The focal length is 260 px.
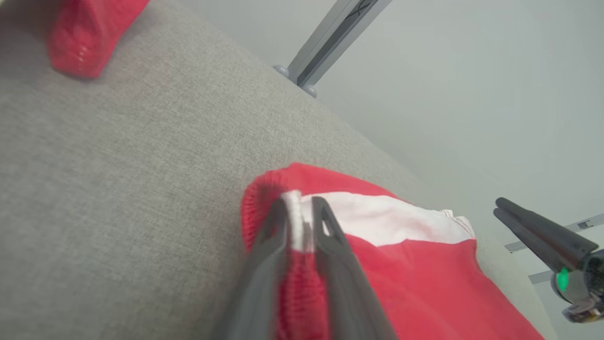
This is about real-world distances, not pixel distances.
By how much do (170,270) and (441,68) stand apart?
566 mm

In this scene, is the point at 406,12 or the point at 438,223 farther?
the point at 406,12

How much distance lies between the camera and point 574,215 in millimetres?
761

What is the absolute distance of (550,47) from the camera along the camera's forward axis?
17.28 inches

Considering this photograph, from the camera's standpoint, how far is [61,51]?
0.347 ft

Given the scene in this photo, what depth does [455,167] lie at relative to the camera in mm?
681

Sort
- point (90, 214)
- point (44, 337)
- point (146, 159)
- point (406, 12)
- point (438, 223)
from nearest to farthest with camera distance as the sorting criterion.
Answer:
point (44, 337) → point (90, 214) → point (146, 159) → point (438, 223) → point (406, 12)

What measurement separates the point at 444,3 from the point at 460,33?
63 mm

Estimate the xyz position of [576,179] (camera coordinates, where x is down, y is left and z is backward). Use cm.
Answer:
(2.5, -73.7, -65.3)

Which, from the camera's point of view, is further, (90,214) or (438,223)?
(438,223)

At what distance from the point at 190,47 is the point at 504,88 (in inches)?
23.46

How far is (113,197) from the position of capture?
0.327 feet

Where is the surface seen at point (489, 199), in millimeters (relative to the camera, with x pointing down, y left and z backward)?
(89, -557, -752)

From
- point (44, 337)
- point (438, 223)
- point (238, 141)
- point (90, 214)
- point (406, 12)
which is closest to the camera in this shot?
point (44, 337)

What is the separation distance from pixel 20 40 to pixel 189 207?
105 mm

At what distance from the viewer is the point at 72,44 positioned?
4.11 inches

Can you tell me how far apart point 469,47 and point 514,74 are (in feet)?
0.375

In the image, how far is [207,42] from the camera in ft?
0.651

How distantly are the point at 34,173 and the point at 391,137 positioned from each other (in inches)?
25.17

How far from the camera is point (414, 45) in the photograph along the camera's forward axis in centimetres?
47.3

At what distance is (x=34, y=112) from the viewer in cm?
9.6

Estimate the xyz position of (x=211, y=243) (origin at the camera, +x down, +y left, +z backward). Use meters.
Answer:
(0.033, 0.040, -0.115)

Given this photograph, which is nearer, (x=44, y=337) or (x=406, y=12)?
(x=44, y=337)
